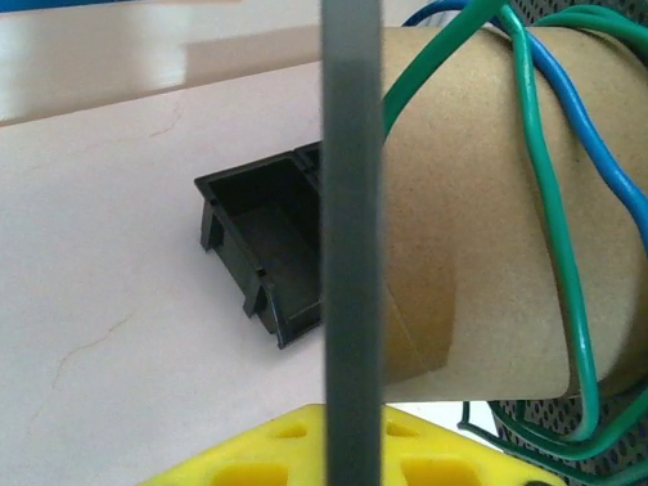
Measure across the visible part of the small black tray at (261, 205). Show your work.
True size ≈ 17.7 cm
Opposite edges: (255, 163), (270, 332)
Apparent size = √((270 - 255)² + (332 - 163)²) = 170 px
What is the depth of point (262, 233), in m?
0.578
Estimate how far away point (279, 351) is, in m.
0.503
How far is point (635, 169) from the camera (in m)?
0.096
